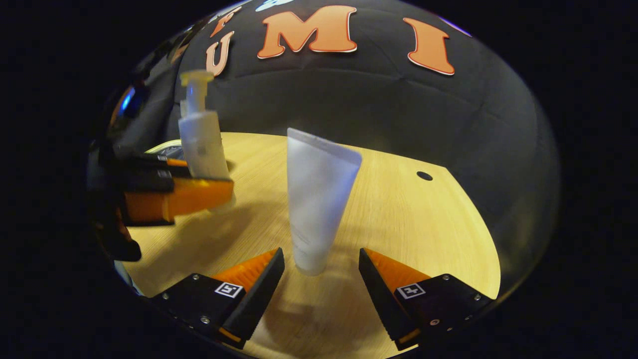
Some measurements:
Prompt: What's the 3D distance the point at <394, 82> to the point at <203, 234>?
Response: 62.7 centimetres

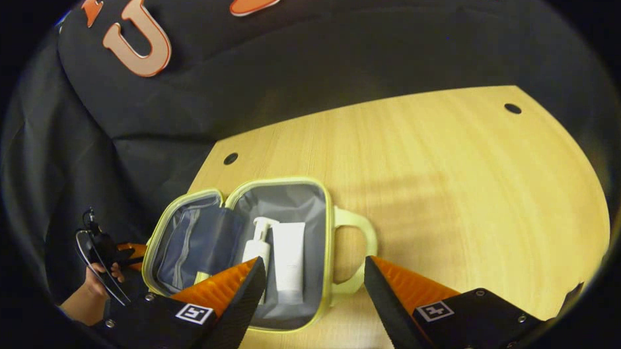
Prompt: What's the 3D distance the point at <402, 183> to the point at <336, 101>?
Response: 32.3 centimetres

